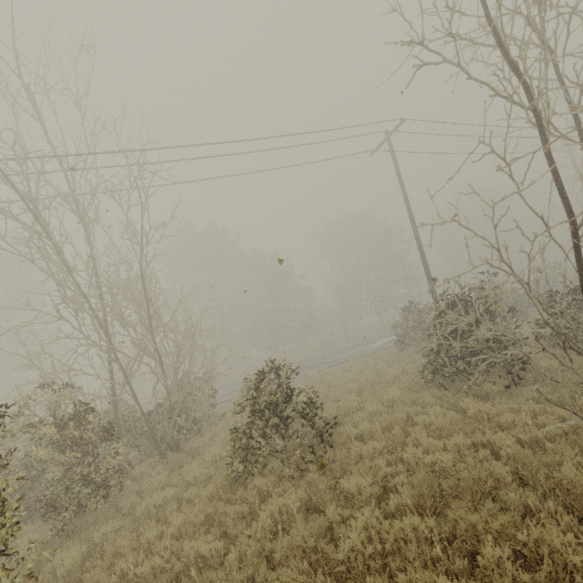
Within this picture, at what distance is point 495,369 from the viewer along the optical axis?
10.5m

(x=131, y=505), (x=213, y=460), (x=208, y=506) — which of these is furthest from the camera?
(x=213, y=460)

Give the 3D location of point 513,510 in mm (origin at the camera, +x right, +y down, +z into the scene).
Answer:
(3362, 3309, 4480)

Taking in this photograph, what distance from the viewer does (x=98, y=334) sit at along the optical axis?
31.6 feet

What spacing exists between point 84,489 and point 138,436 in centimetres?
375

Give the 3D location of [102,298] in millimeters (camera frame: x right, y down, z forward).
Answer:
(-6846, 260, 10743)

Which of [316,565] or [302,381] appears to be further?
[302,381]

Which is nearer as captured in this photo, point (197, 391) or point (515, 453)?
point (515, 453)

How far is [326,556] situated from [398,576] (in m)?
1.08

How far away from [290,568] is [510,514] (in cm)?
337

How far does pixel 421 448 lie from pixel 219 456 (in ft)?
20.4

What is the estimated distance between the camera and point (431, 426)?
26.2 ft

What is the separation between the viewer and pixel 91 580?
5149 mm

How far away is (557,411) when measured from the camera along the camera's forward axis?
22.7 ft

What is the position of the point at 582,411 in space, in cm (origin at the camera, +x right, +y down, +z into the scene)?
(688, 285, 702)

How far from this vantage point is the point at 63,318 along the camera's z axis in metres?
8.70

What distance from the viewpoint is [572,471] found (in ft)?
15.1

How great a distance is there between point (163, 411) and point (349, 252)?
3313cm

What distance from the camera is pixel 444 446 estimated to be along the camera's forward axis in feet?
22.9

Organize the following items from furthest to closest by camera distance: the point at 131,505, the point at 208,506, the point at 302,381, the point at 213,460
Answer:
the point at 302,381, the point at 213,460, the point at 131,505, the point at 208,506

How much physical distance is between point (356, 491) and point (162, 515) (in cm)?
454

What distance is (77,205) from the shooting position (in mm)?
10709

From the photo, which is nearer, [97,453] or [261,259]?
[97,453]
